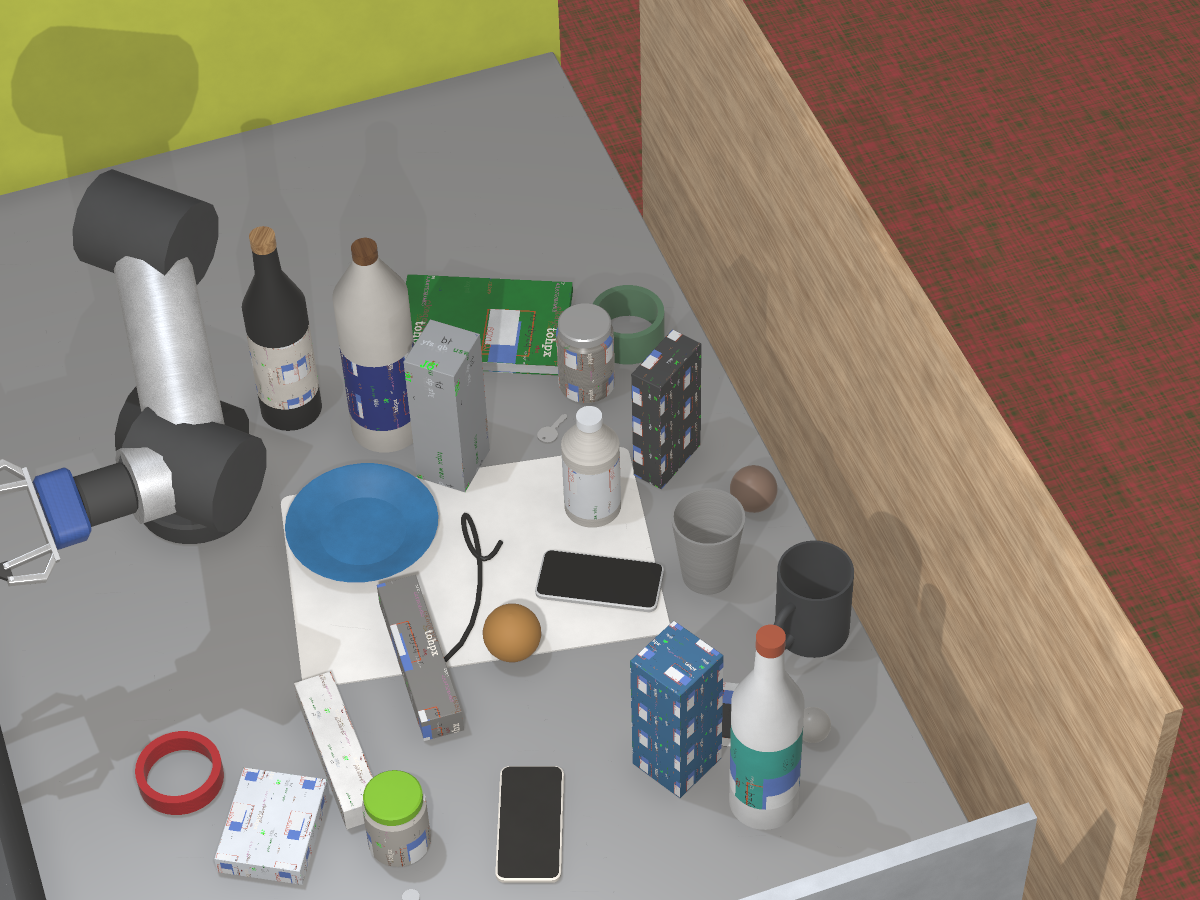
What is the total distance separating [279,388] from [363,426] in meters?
0.111

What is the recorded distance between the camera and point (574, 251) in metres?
3.433

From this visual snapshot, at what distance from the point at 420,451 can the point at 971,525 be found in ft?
2.162

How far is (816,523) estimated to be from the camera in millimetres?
3595

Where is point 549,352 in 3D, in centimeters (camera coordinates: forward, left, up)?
(329.4, 6.3, 12.2)

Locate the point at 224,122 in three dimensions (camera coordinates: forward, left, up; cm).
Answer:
(357.3, 50.9, 44.4)

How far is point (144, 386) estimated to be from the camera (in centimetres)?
277.6

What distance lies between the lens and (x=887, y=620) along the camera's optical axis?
3.407 metres

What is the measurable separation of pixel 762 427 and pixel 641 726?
0.954 meters

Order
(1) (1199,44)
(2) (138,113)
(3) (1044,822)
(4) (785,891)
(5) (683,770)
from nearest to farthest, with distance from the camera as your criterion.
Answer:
(4) (785,891), (5) (683,770), (3) (1044,822), (2) (138,113), (1) (1199,44)

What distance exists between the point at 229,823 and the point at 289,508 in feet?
1.452

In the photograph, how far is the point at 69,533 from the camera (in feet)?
8.867

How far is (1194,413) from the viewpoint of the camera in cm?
414.5

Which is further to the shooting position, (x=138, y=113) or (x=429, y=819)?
(x=138, y=113)

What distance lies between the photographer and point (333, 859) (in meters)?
2.845

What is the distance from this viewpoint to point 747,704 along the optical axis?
2.712m

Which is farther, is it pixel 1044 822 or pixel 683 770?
pixel 1044 822
